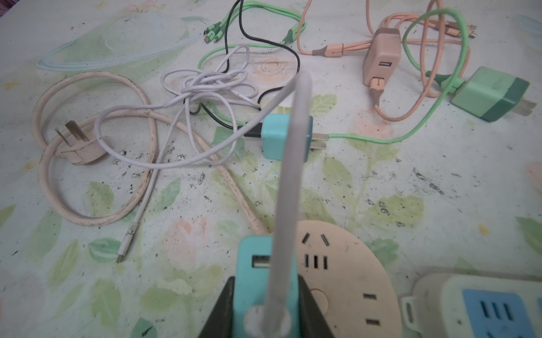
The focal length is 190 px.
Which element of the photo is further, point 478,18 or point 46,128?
point 478,18

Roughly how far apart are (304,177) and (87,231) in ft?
0.69

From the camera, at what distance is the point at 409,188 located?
0.587 feet

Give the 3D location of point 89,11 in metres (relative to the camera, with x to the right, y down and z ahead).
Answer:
(-0.335, -0.299, 0.362)

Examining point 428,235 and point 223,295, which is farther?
point 428,235

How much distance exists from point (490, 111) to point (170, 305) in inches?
13.76

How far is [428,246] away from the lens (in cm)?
15.7

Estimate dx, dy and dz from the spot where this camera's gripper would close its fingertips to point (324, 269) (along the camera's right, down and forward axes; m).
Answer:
(0.040, 0.005, 0.030)

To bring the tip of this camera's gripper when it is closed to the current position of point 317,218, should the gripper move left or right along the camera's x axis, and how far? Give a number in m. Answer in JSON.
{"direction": "right", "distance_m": 0.048}

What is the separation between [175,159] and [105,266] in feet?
0.35

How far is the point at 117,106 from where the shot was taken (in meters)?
0.23

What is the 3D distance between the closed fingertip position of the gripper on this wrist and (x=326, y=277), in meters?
0.05

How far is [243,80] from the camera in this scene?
0.25m

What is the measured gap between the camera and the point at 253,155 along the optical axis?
0.667 ft

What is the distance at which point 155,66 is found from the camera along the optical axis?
0.915 feet

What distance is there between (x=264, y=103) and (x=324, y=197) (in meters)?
0.13

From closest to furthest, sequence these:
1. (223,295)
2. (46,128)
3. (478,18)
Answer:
(223,295), (46,128), (478,18)

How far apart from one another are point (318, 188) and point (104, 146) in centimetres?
21.6

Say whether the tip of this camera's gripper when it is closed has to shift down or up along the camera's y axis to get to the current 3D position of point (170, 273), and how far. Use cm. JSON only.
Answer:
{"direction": "down", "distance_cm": 2.4}

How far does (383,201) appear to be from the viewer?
175 millimetres

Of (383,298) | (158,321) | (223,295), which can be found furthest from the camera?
(158,321)

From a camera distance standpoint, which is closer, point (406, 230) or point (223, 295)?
point (223, 295)

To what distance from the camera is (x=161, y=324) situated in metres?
0.14

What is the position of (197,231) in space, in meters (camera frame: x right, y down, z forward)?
(-0.062, 0.045, 0.172)

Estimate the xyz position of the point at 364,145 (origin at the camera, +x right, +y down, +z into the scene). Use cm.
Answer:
(10.5, -3.3, 20.1)

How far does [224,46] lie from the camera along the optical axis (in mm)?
291

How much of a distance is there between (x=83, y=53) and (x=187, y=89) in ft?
0.84
